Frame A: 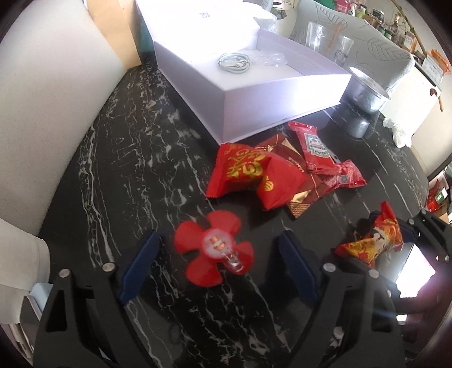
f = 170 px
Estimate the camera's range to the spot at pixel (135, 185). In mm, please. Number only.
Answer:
139
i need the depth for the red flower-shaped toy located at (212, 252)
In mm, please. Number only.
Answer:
88
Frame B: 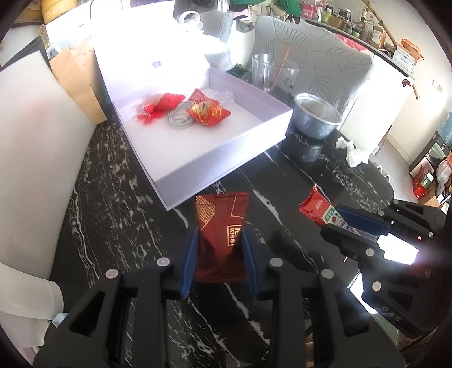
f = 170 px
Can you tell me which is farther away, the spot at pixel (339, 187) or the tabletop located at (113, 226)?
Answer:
spot at pixel (339, 187)
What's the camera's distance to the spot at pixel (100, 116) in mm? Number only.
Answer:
289
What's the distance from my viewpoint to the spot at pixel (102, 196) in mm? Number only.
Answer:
211
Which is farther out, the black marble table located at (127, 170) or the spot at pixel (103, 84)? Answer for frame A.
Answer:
spot at pixel (103, 84)
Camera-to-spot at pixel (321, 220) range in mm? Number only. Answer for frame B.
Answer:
127
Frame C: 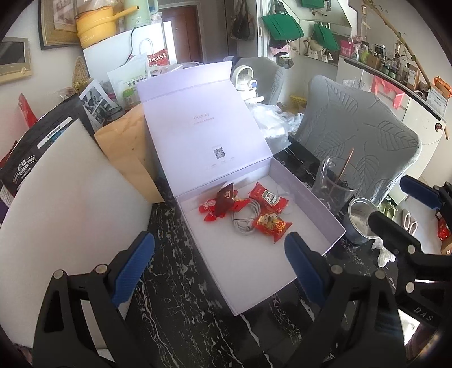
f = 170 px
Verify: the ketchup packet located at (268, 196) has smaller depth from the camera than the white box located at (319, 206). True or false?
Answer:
False
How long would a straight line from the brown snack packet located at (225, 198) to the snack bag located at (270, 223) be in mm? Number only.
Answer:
92
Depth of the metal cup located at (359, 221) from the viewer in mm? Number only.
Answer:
283
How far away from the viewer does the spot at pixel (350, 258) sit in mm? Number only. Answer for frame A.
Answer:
94
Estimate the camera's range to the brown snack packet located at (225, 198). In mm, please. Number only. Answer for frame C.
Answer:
305
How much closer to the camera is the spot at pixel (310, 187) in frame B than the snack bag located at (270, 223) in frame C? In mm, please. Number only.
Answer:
59
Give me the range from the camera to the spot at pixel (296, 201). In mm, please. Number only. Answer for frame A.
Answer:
125
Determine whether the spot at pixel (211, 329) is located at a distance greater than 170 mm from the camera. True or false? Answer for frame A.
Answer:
False
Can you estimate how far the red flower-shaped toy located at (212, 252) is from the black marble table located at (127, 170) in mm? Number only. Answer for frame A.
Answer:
112
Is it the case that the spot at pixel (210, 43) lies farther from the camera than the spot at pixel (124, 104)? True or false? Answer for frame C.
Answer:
True
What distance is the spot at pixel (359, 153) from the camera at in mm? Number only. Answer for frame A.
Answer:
162
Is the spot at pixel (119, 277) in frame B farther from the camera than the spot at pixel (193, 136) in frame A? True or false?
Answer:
False
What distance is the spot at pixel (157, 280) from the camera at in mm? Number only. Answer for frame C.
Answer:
255
